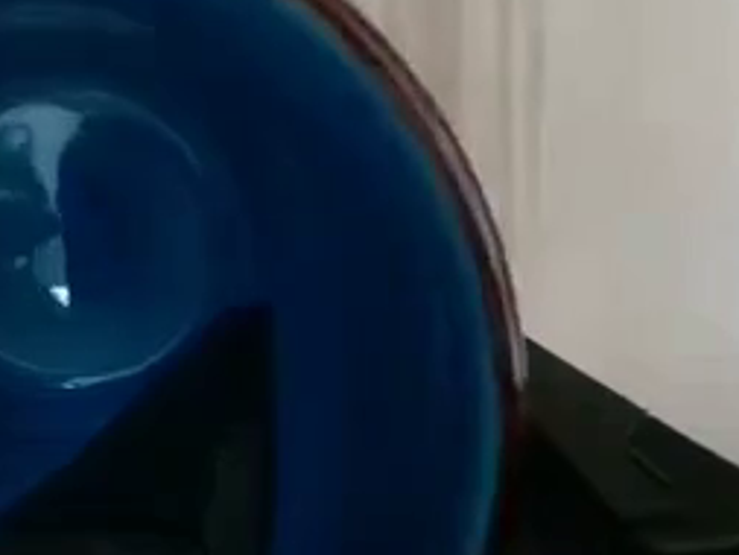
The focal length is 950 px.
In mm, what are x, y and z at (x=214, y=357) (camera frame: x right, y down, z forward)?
(-14, 7, 87)

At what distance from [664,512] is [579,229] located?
0.125m

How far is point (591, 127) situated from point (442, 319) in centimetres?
10.8

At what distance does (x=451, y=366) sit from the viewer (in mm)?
87

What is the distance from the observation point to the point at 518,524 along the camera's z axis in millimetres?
82

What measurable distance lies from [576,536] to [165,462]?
0.097 ft

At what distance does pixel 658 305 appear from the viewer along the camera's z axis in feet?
0.631

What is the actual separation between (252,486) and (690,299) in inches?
5.25

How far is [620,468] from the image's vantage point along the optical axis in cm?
7.1

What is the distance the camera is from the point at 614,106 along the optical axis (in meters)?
0.183

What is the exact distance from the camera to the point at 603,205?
18.6cm

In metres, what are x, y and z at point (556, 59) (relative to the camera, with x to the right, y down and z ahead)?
(0.035, -0.041, 0.179)

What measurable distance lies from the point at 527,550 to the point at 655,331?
0.397ft

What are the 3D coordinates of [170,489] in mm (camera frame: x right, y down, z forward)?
(-13, 14, 64)

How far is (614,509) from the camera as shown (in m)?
0.066

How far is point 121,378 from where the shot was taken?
0.516 ft

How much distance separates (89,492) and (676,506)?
0.039 m

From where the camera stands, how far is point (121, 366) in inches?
6.20
